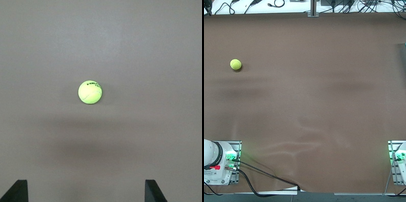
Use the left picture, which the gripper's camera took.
From this photo, how wide is the tennis ball at (90, 91) in centimeters? No need to be exact.

7 centimeters

From where this photo was taken, how far away is the tennis ball at (90, 91) in centimeters? No need to be exact.

54 centimeters

